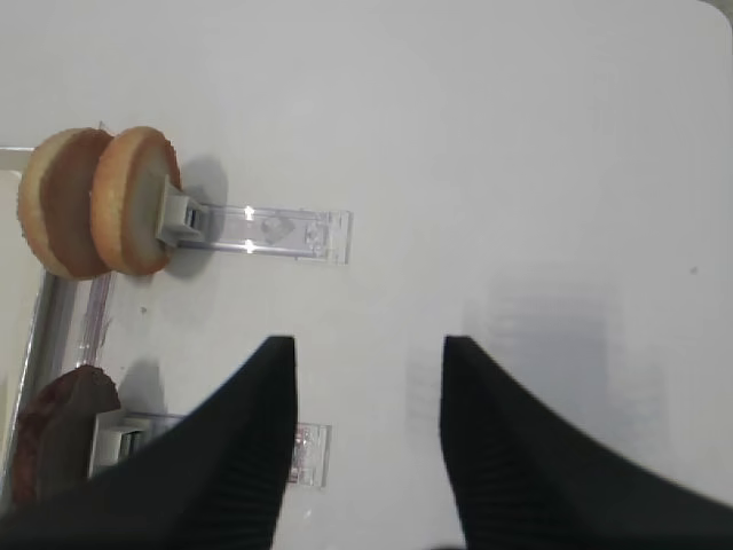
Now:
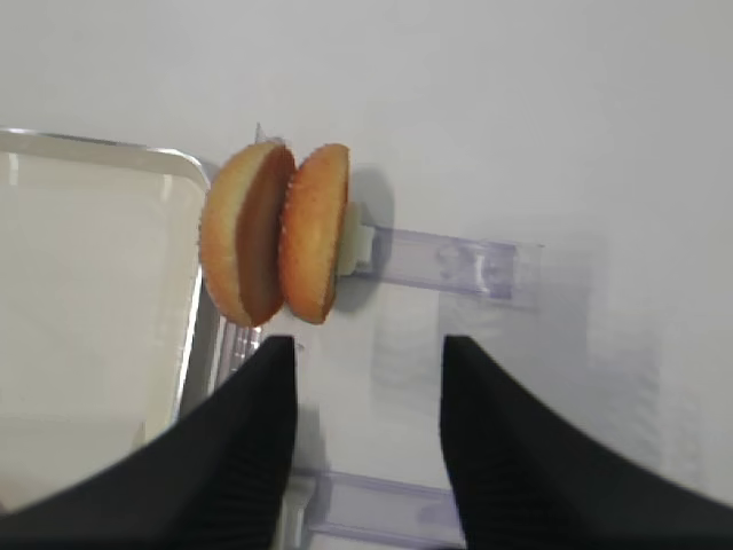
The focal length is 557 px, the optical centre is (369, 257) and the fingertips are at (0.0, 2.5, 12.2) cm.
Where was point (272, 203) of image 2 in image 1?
[85, 175]
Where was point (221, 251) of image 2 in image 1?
[29, 208]
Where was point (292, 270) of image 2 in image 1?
[93, 224]
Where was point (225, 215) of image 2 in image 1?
[31, 180]
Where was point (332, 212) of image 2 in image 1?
[122, 173]
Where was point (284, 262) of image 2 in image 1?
[91, 220]
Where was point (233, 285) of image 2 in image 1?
[42, 236]
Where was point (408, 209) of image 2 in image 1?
[241, 188]
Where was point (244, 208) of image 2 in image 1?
[48, 173]
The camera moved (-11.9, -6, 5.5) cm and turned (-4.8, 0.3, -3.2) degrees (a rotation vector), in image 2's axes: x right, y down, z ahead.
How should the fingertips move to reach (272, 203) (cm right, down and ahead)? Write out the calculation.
In image 1: (85, 175)
Lens distortion: small
Corrected for the turn = (85, 175) rotated by (4.8, -0.3, 3.2) degrees = (83, 110)
Disparity in x = 83 - 272 = -189 px
Pixels from centre = 83 - 369 = -286 px
Depth = (focal length * move right - pixels from centre * move ahead) / disparity = (557 * (-11.9) - (-286) * 5.5) / (-189) = (-6628.3 - (-1573)) / (-189) = -5055.3 / (-189) = 26.7 cm
Right of the camera = (x - centre x) * depth / focal length = (272 - 369) * 26.7 / 557 = -4.6 cm
Down from the camera = (y - centre y) * depth / focal length = (203 - 257) * 26.7 / 557 = -2.6 cm
From the fingertips = (right, down, depth) - fingertips = (-4.6, -2.6, 26.7) - (0.0, 2.5, 12.2) = (-4.6, -5.1, 14.5) cm
Would the fingertips close on that exact spot? no
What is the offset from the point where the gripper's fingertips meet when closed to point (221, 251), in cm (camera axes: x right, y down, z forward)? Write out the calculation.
In image 1: (29, 208)
Lens distortion: small
Corrected for the turn = (29, 208) rotated by (4.8, -0.3, 3.2) degrees = (25, 141)
Disparity in x = 25 - 221 = -196 px
Pixels from centre = 25 - 369 = -344 px
Depth = (focal length * move right - pixels from centre * move ahead) / disparity = (557 * (-11.9) - (-344) * 5.5) / (-196) = (-6628.3 - (-1892)) / (-196) = -4736.3 / (-196) = 24.2 cm
Right of the camera = (x - centre x) * depth / focal length = (221 - 369) * 24.2 / 557 = -6.4 cm
Down from the camera = (y - centre y) * depth / focal length = (251 - 257) * 24.2 / 557 = -0.3 cm
From the fingertips = (right, down, depth) - fingertips = (-6.4, -0.3, 24.2) - (0.0, 2.5, 12.2) = (-6.4, -2.8, 12.0) cm
Would the fingertips close on that exact spot? no
